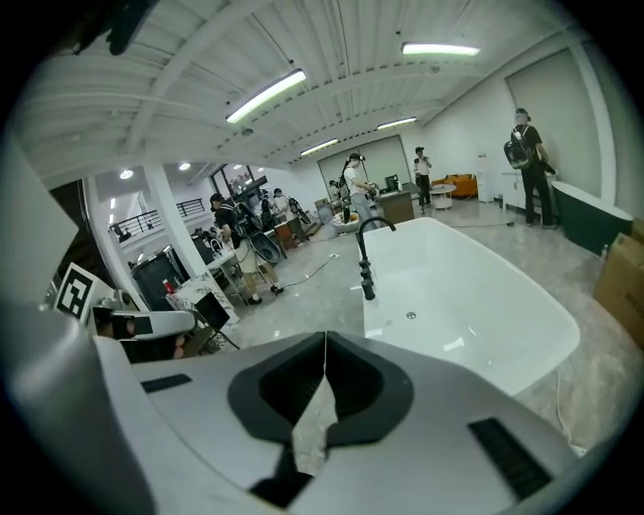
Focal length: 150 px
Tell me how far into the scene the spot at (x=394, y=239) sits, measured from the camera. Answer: about 1.367 meters
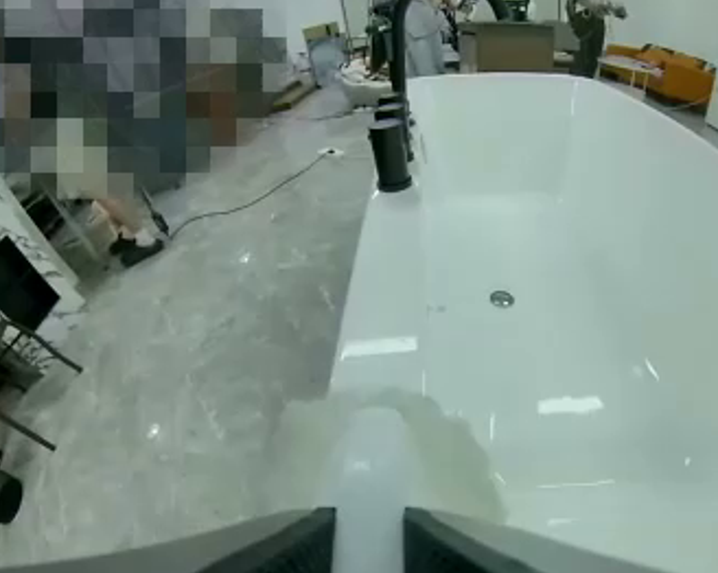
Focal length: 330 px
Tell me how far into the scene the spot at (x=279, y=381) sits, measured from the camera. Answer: about 0.924 meters
